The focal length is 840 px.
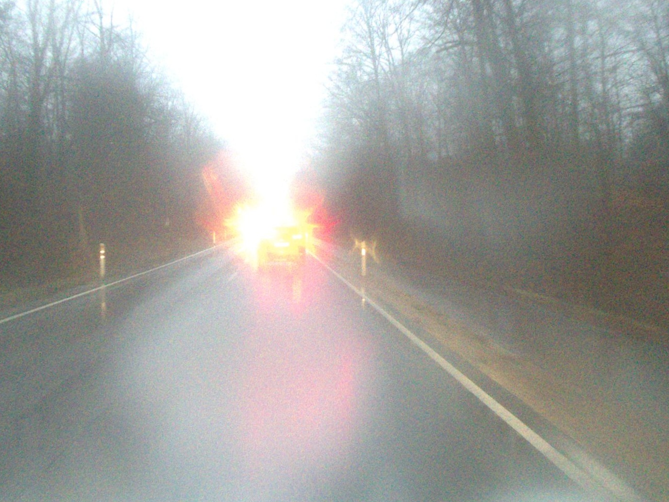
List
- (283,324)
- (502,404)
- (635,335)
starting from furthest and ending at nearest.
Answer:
(283,324)
(635,335)
(502,404)

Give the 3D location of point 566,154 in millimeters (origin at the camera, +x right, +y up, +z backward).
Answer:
(7036, 2789, -25597)

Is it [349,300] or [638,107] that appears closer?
[638,107]

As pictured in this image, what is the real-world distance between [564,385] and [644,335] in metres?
4.96

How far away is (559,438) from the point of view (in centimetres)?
635

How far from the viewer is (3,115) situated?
3340cm

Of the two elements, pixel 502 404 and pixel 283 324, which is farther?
pixel 283 324

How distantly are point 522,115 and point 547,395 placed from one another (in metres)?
32.8

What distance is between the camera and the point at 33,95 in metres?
42.0

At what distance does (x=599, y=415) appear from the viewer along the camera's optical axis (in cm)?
729

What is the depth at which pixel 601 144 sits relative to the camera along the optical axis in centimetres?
2457

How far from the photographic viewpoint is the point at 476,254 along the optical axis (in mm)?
39447

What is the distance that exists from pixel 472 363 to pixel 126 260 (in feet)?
61.2

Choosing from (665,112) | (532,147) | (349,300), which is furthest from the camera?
(532,147)

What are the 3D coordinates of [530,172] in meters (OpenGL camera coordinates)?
(8.05, 3.08, -34.69)

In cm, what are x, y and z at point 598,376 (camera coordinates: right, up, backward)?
(288, -130, -931)

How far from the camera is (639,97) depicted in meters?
20.7

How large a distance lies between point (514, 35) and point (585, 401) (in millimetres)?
13743

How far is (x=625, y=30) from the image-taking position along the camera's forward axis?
1915cm

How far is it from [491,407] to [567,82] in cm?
1870

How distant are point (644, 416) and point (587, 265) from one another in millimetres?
15623

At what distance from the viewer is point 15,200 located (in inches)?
1364

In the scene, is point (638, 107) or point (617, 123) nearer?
point (638, 107)
